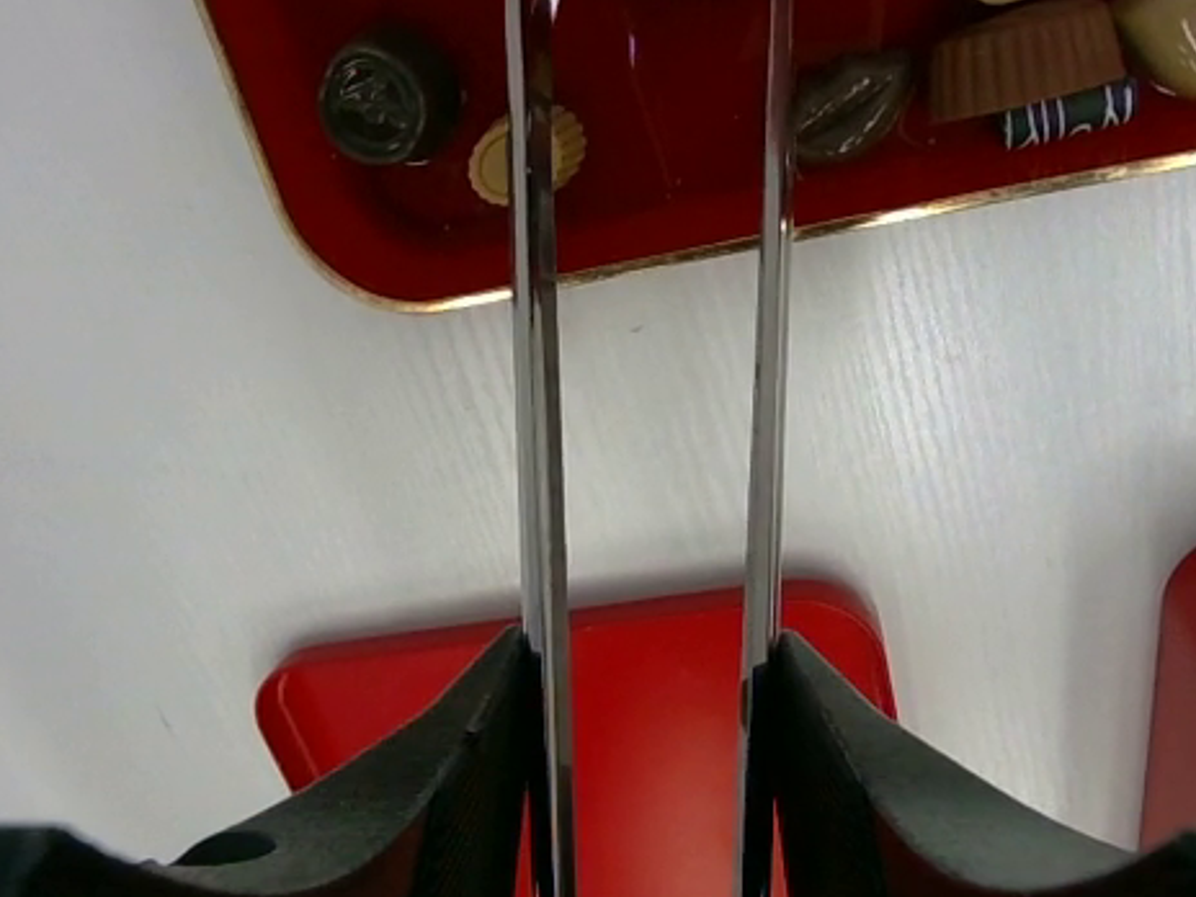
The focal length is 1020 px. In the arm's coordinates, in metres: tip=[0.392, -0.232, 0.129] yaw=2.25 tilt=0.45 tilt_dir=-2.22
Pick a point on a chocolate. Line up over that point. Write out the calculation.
Chocolate: pixel (1027, 60)
Going straight down, the gripper lands at: (705, 410)
Gap right in the picture ≈ 0.060 m
Gap up in the picture ≈ 0.079 m
Picture right, in the arm's axes = (cos(yaw), sin(yaw)) = (cos(2.25), sin(2.25)) = (-0.628, 0.778)
Picture up, in the arm's axes = (-sin(yaw), cos(yaw)) = (-0.778, -0.628)
Move = gap right × picture right + gap up × picture up = 0.060 × (-0.628, 0.778) + 0.079 × (-0.778, -0.628) = (-0.099, -0.003) m
Target = tip + move = (0.392, -0.232) + (-0.099, -0.003) = (0.293, -0.235) m
Length of the move = √((-0.099)² + (-0.003)²) = 0.099 m
Lined up before the move (within 0.02 m)? 0.099 ≥ 0.02, so no
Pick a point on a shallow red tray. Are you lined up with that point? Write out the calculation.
Shallow red tray: pixel (284, 9)
Going straight down, the gripper lands at: (705, 410)
Gap right in the picture ≈ -0.090 m
Gap up in the picture ≈ 0.088 m
Picture right, in the arm's axes = (cos(yaw), sin(yaw)) = (cos(2.25), sin(2.25)) = (-0.628, 0.778)
Picture up, in the arm's axes = (-sin(yaw), cos(yaw)) = (-0.778, -0.628)
Move = gap right × picture right + gap up × picture up = -0.090 × (-0.628, 0.778) + 0.088 × (-0.778, -0.628) = (-0.012, -0.125) m
Target = tip + move = (0.392, -0.232) + (-0.012, -0.125) = (0.380, -0.357) m
Length of the move = √((-0.012)² + (-0.125)²) = 0.126 m
Lined up (within 0.02 m)? 0.126 ≥ 0.02, so no
